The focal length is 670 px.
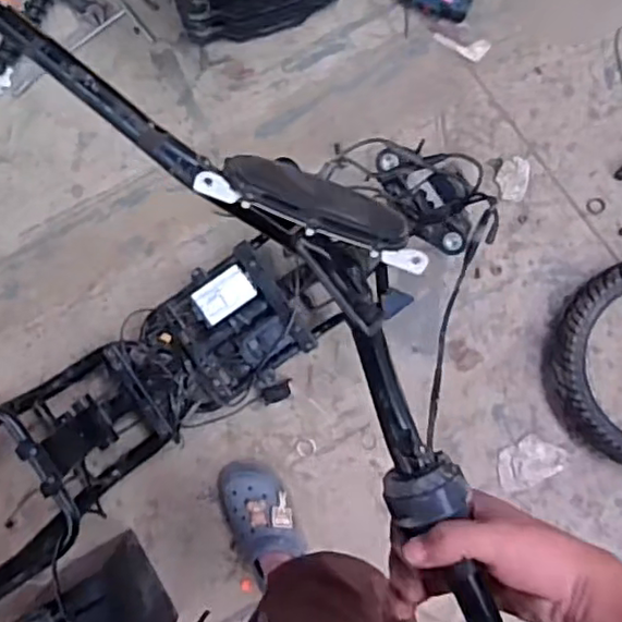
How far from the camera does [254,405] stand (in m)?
1.26

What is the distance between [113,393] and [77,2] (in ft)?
2.55

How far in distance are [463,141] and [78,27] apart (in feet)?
2.58

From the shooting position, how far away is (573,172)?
1335 mm

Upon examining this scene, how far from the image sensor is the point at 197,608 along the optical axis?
122.3 cm

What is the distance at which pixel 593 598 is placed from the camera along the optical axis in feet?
1.42

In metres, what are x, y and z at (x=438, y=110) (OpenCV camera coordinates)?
(0.239, -0.386, 1.310)

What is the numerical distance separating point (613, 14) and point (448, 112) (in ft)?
1.21

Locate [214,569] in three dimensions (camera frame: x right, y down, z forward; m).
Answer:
(-0.181, 0.466, 1.244)

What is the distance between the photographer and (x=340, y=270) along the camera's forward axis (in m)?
0.49

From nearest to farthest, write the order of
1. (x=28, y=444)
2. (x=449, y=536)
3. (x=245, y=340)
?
(x=449, y=536) → (x=28, y=444) → (x=245, y=340)

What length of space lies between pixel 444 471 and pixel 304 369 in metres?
0.81

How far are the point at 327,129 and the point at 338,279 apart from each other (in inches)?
34.57

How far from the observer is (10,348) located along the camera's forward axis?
1.24 metres

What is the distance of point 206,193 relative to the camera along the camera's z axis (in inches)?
16.92

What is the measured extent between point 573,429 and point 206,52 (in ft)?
3.21

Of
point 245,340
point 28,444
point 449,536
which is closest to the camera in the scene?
point 449,536

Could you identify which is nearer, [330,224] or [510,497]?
[330,224]

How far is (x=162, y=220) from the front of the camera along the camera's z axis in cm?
127.1

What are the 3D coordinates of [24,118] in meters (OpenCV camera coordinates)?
(-0.569, -0.384, 1.251)

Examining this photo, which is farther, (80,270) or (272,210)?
(80,270)

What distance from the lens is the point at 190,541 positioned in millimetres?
1250
